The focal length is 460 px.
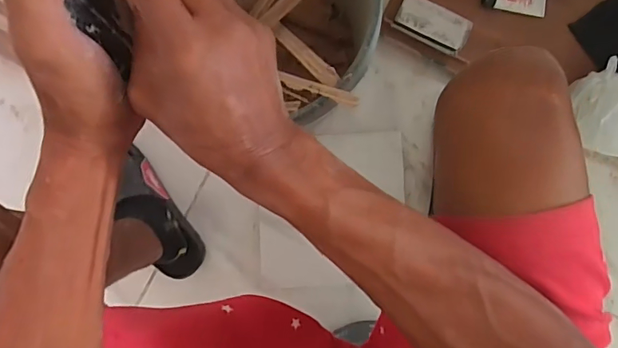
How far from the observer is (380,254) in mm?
264

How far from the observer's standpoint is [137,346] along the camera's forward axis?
362mm

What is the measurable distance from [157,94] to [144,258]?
42.0 cm

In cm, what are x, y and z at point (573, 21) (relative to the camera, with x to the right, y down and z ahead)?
(41.8, -24.0, 67.4)

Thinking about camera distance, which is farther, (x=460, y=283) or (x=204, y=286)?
(x=204, y=286)

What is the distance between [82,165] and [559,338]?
27.8 centimetres

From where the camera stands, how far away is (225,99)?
0.244 meters

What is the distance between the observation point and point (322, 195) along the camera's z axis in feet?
0.879

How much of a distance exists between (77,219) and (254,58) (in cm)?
13.3

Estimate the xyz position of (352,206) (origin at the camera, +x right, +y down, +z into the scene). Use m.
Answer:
(0.026, 0.018, 0.270)

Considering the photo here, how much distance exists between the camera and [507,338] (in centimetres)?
24.5

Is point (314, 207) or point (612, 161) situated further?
point (612, 161)

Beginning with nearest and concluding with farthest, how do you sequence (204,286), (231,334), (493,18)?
(231,334), (493,18), (204,286)

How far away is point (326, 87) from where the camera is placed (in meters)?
0.468

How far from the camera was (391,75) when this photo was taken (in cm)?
77.8

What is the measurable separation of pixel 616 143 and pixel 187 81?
0.631 meters

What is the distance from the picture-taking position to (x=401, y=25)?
68.8 centimetres

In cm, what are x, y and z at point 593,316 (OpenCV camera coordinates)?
(19.8, 9.9, 30.8)

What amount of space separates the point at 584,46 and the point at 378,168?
1.251ft

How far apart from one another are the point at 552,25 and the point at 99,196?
0.683 m

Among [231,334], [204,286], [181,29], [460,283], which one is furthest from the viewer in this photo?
[204,286]

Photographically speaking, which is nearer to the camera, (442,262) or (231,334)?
(442,262)

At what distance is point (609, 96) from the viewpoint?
616mm
